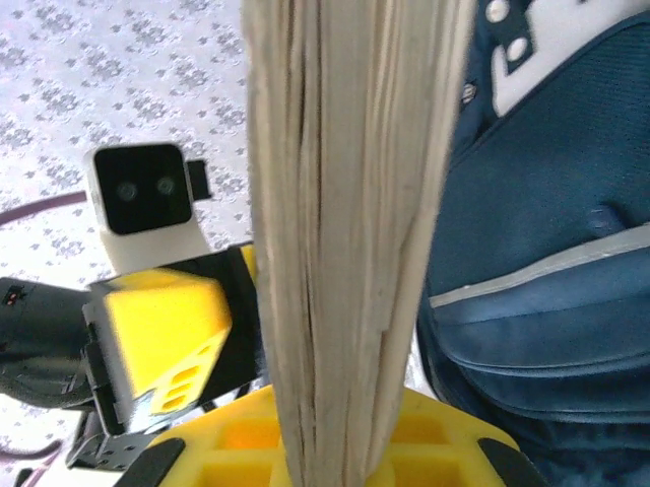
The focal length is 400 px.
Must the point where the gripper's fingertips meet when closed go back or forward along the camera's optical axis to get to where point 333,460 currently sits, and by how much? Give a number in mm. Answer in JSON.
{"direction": "back", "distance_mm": 37}

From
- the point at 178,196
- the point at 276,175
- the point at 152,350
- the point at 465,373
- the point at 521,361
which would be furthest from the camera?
the point at 465,373

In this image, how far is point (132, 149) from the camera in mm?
186

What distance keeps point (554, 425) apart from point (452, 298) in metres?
0.113

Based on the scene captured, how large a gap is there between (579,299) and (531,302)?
0.034 m

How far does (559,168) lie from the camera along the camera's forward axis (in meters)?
0.217

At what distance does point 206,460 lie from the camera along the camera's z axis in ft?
0.192

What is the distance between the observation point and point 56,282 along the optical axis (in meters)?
0.648

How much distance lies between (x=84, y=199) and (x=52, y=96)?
0.161 metres

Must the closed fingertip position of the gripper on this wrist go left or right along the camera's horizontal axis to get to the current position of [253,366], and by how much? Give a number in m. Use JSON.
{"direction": "left", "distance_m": 0.037}

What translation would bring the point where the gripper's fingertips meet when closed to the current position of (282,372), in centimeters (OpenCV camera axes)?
(-0.7, -1.8, -3.9)

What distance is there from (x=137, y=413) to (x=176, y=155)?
122mm

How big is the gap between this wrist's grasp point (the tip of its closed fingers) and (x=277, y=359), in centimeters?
4.3

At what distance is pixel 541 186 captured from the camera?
9.02 inches

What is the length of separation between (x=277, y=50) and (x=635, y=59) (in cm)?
20.4

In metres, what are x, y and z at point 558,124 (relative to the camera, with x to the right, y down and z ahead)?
(0.130, -0.067, 0.220)

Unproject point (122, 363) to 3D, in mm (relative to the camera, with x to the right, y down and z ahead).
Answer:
(-61, 36, 117)

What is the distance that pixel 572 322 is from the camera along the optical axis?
20.2cm

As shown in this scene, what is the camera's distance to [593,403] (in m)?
0.200

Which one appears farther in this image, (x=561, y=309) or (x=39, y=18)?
(x=39, y=18)

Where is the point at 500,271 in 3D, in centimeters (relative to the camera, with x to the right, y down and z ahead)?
(11.5, 1.8, 26.1)

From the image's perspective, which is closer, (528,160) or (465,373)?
(528,160)

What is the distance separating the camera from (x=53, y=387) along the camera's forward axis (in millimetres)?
223

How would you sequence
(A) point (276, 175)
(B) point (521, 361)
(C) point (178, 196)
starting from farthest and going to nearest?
(B) point (521, 361)
(C) point (178, 196)
(A) point (276, 175)

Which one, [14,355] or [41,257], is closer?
[14,355]

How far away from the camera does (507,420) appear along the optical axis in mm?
276

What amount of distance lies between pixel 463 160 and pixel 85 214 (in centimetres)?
60.0
